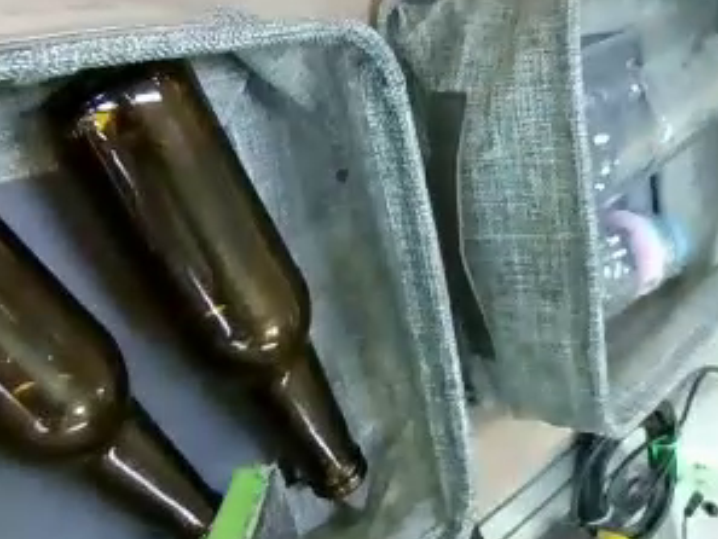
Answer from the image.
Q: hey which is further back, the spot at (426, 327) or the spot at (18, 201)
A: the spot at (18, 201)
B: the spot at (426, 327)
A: B: the spot at (426, 327)
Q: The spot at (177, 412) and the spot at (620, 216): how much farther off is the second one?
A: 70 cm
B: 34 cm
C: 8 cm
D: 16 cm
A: D: 16 cm
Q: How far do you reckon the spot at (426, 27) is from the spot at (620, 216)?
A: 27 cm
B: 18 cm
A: B: 18 cm
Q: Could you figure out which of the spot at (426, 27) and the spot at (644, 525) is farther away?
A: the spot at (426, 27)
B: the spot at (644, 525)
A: B: the spot at (644, 525)
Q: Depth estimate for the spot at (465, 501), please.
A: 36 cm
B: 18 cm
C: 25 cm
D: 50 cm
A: A: 36 cm
